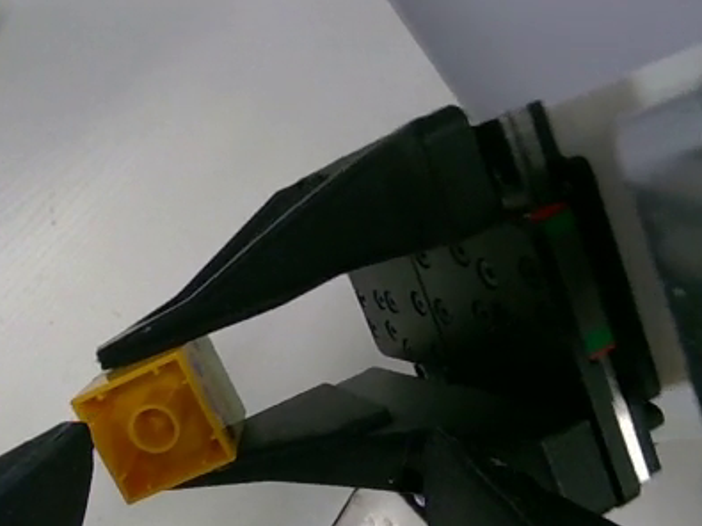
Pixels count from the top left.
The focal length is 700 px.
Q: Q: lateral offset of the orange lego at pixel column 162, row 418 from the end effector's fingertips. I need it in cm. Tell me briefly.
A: From here, 2.4 cm to the left.
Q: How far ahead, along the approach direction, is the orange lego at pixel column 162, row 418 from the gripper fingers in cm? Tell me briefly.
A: 2.0 cm from the fingertips.
